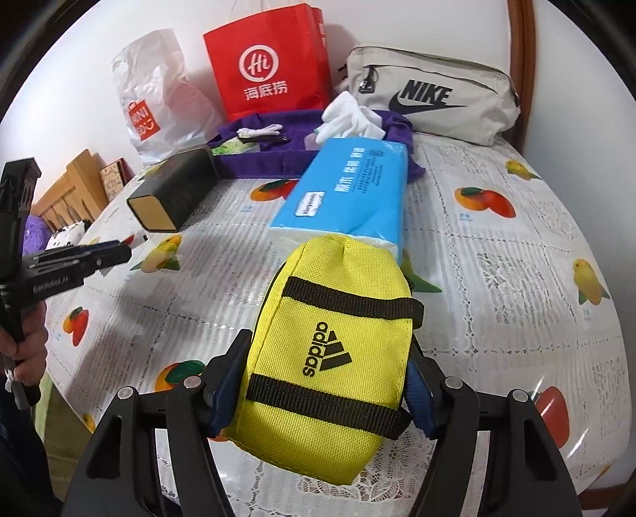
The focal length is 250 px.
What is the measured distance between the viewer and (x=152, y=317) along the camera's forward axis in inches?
7.47

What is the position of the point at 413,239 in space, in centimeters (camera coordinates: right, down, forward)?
(8.3, -2.8, 21.2)

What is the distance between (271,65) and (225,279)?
43.2cm

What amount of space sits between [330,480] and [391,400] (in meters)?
0.040

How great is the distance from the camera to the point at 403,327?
3.94 inches

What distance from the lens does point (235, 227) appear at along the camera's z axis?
0.257 meters

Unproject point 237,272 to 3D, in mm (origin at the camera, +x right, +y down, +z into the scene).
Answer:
(-77, 1, 212)

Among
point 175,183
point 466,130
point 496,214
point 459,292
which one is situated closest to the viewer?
point 459,292

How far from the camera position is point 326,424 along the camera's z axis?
0.248 ft

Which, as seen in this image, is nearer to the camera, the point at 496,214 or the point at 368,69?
the point at 496,214

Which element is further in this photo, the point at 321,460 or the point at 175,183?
the point at 175,183

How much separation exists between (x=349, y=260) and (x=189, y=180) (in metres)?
0.266

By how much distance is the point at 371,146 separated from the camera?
21.4 cm

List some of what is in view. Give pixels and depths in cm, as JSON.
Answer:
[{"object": "blue tissue pack", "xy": [346, 191], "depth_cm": 16.8}]

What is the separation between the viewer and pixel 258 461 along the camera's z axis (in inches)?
4.44

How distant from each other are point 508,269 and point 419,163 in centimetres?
19.6

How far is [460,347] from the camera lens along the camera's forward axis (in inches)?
5.66

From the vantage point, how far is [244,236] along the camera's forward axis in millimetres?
245
